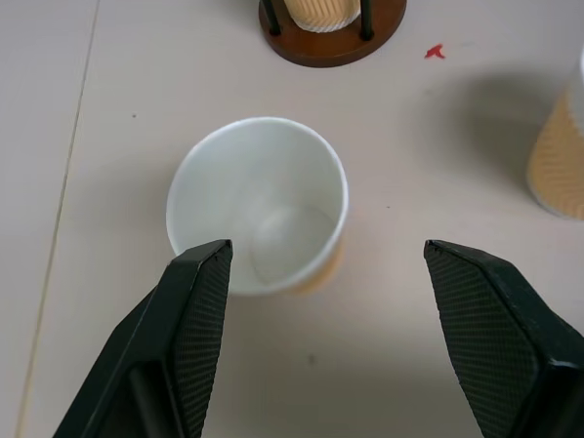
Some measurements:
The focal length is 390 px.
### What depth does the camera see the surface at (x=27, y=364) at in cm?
24.2 cm

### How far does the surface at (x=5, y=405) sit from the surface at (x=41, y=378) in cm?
2.8 cm

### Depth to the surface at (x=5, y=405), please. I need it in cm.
23.7 cm

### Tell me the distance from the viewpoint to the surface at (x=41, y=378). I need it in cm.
23.8 cm

